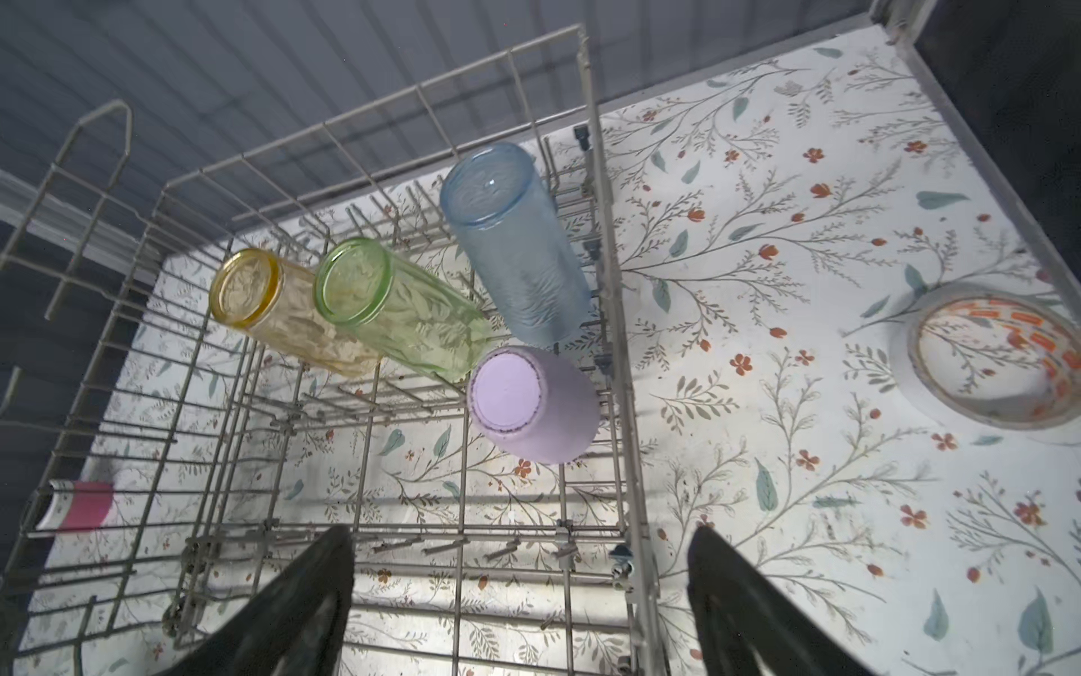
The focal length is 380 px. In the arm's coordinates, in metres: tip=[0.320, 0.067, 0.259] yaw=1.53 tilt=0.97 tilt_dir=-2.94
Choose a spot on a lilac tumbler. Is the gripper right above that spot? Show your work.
Lilac tumbler: pixel (535, 407)
Going straight down, the gripper lands at: (602, 534)
Gap right in the picture ≈ -0.024 m
Gap up in the picture ≈ 0.061 m
Picture right, in the arm's axes = (cos(yaw), sin(yaw)) = (cos(1.53), sin(1.53)) = (0.041, 0.999)
Picture up, in the arm's axes = (-sin(yaw), cos(yaw)) = (-0.999, 0.041)
Move = gap right · picture right + gap up · picture up = -0.024 · (0.041, 0.999) + 0.061 · (-0.999, 0.041) = (-0.062, -0.021) m
Goal = tip + move = (0.320, 0.067) + (-0.062, -0.021) = (0.258, 0.046) m
Distance to move = √((-0.062)² + (-0.021)²) = 0.065 m
Lined up (within 0.02 m)? 0.065 ≥ 0.02, so no
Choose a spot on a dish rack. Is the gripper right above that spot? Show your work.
Dish rack: pixel (591, 547)
Going straight down, the gripper lands at: (602, 534)
Gap right in the picture ≈ -0.023 m
Gap up in the picture ≈ -0.010 m
Picture right, in the arm's axes = (cos(yaw), sin(yaw)) = (cos(1.53), sin(1.53)) = (0.041, 0.999)
Picture up, in the arm's axes = (-sin(yaw), cos(yaw)) = (-0.999, 0.041)
Move = gap right · picture right + gap up · picture up = -0.023 · (0.041, 0.999) + (-0.010) · (-0.999, 0.041) = (0.009, -0.023) m
Goal = tip + move = (0.320, 0.067) + (0.009, -0.023) = (0.329, 0.044) m
Distance to move = √(0.009² + (-0.023)²) = 0.025 m
Lined up (within 0.02 m)? 0.025 ≥ 0.02, so no
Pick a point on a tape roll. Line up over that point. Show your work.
Tape roll: pixel (959, 360)
Going straight down, the gripper lands at: (602, 534)
Gap right in the picture ≈ 0.255 m
Gap up in the picture ≈ 0.102 m
Picture right, in the arm's axes = (cos(yaw), sin(yaw)) = (cos(1.53), sin(1.53)) = (0.041, 0.999)
Picture up, in the arm's axes = (-sin(yaw), cos(yaw)) = (-0.999, 0.041)
Move = gap right · picture right + gap up · picture up = 0.255 · (0.041, 0.999) + 0.102 · (-0.999, 0.041) = (-0.091, 0.259) m
Goal = tip + move = (0.320, 0.067) + (-0.091, 0.259) = (0.229, 0.326) m
Distance to move = √((-0.091)² + 0.259²) = 0.275 m
Lined up before moving (within 0.02 m)? 0.275 ≥ 0.02, so no
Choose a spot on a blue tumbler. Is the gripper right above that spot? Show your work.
Blue tumbler: pixel (497, 203)
Going straight down, the gripper lands at: (602, 534)
Gap right in the picture ≈ -0.032 m
Gap up in the picture ≈ 0.169 m
Picture right, in the arm's axes = (cos(yaw), sin(yaw)) = (cos(1.53), sin(1.53)) = (0.041, 0.999)
Picture up, in the arm's axes = (-sin(yaw), cos(yaw)) = (-0.999, 0.041)
Move = gap right · picture right + gap up · picture up = -0.032 · (0.041, 0.999) + 0.169 · (-0.999, 0.041) = (-0.170, -0.025) m
Goal = tip + move = (0.320, 0.067) + (-0.170, -0.025) = (0.150, 0.042) m
Distance to move = √((-0.170)² + (-0.025)²) = 0.172 m
Lined up (within 0.02 m)? 0.172 ≥ 0.02, so no
